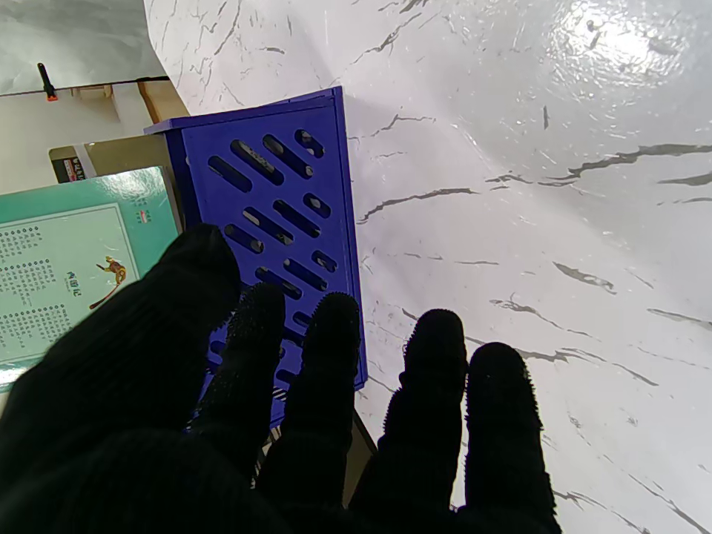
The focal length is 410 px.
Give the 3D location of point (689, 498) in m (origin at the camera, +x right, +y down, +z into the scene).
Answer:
(0.134, 0.094, 0.178)

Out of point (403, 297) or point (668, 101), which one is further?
point (403, 297)

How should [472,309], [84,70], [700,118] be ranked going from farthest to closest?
[84,70] > [472,309] > [700,118]

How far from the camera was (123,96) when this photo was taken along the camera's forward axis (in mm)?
1039

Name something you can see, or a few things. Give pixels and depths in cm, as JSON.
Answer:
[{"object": "teal book", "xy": [28, 274], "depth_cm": 26.3}]

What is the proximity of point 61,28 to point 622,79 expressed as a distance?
2893 mm

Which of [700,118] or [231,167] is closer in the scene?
[700,118]

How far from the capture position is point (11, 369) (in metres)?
0.28

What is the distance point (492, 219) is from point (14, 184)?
3.151 feet

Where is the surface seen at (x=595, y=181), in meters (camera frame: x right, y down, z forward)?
(0.094, -0.034, 0.176)

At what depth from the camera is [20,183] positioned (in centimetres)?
76.8

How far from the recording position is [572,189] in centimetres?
18.4

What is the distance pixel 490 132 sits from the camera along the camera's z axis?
0.686 ft

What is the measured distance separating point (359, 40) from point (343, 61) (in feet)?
0.07

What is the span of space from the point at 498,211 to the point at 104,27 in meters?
2.83

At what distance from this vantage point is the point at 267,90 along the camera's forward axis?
0.41m

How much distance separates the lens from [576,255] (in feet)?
0.63

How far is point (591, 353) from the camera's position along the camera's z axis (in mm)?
197
